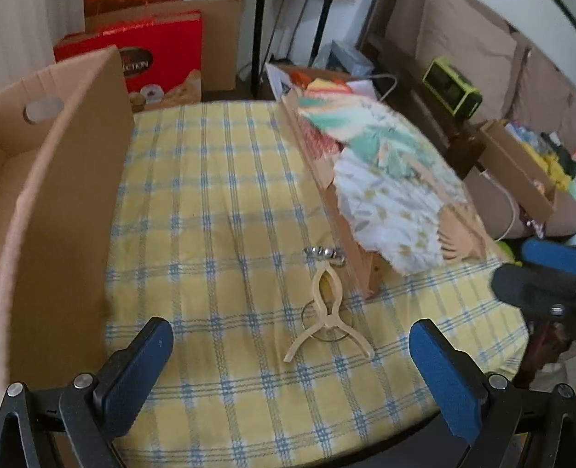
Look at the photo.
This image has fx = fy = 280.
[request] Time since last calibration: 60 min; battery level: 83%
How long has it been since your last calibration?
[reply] 60 minutes
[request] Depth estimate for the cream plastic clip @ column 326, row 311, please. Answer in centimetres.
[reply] 20.8cm
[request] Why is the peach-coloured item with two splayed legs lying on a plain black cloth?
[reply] It isn't on a plain black cloth; it's lying on a yellow checked one.
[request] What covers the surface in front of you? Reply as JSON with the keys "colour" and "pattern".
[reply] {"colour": "yellow", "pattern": "checked"}
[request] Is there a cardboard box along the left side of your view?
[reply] Yes, a brown cardboard box runs along the left side.
